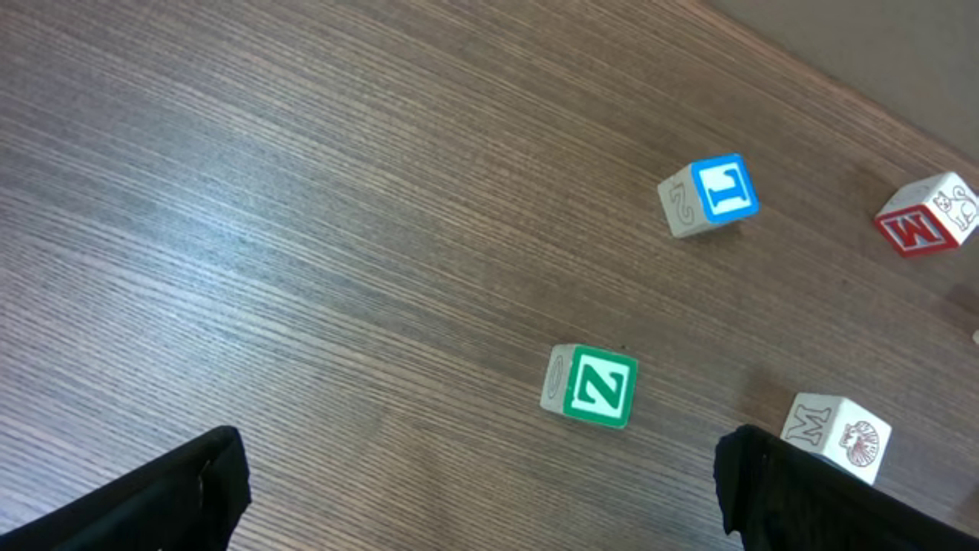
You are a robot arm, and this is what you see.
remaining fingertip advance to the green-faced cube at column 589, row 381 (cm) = 9.7
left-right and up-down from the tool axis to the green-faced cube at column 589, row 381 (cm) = right 4.2; down 5.9
